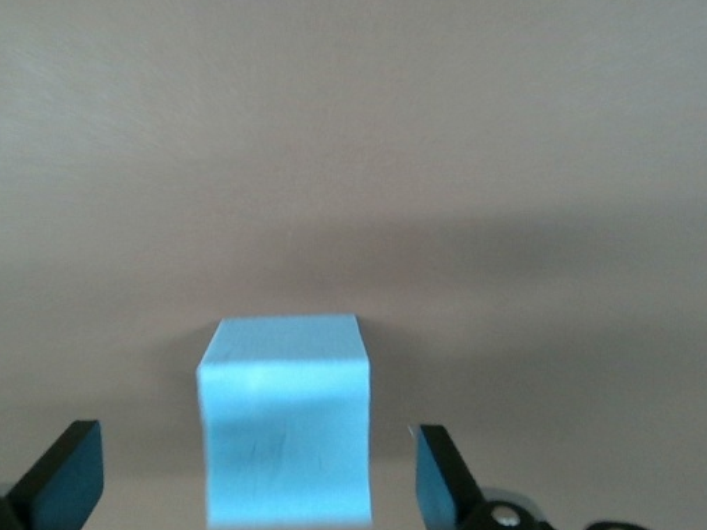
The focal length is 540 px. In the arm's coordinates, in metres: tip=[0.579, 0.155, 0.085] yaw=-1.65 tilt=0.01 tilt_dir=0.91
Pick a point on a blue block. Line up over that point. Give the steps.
Blue block: pixel (283, 381)
Going straight down, the gripper lands at: (265, 433)
Error right in the picture ≈ 0.006 m
Error up in the picture ≈ 0.017 m
Picture right, in the arm's axes = (cos(yaw), sin(yaw)) = (cos(-1.65), sin(-1.65)) = (-0.079, -0.997)
Picture up, in the arm's axes = (-sin(yaw), cos(yaw)) = (0.997, -0.079)
Move = error right * picture right + error up * picture up = 0.006 * (-0.079, -0.997) + 0.017 * (0.997, -0.079) = (0.016, -0.007) m
New position = tip + move = (0.579, 0.155) + (0.016, -0.007) = (0.595, 0.148) m
Distance to move = sqrt(0.016^2 + (-0.007)^2) = 0.017 m
Lined up before the move (within 0.02 m)? 0.017 < 0.02, so yes
